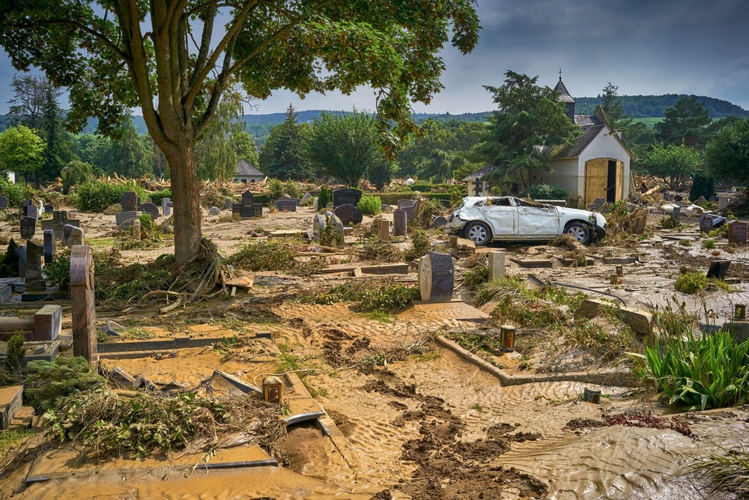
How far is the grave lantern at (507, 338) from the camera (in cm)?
828.9
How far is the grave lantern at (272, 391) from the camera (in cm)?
595.3
